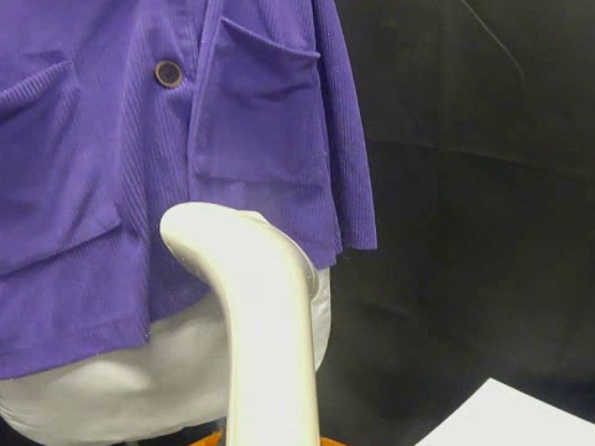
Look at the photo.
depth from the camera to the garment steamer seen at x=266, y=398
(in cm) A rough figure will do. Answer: Approximately 11 cm.
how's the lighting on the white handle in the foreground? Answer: it's lit so brightly that parts of it look washed out.
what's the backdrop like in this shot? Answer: it's a plain black backdrop that looks like fabric, with some faint creases.
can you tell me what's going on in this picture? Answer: a white handheld device that looks like a garment steamer is held up to a purple corduroy garment on a white form.
